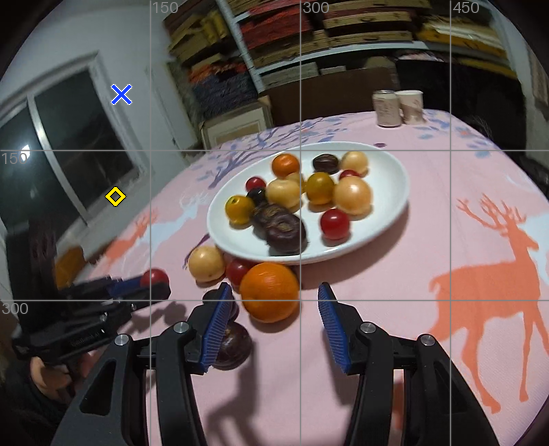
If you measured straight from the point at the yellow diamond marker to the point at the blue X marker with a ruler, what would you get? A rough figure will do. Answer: 747 millimetres
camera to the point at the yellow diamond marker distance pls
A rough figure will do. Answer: 1123 millimetres
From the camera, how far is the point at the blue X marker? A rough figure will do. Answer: 929 millimetres
